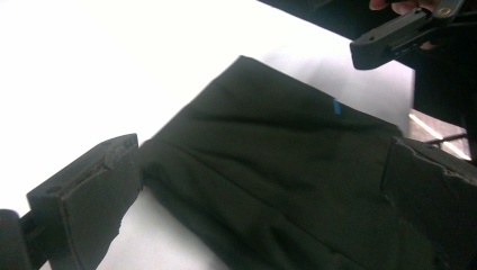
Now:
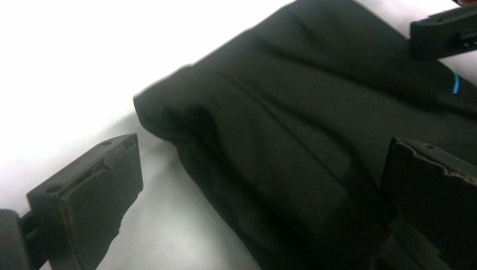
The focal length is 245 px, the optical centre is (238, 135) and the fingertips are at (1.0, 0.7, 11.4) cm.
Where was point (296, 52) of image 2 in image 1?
[222, 112]
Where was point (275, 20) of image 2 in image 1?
[205, 93]
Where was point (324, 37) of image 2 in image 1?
[242, 95]
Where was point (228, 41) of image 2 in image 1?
[172, 117]
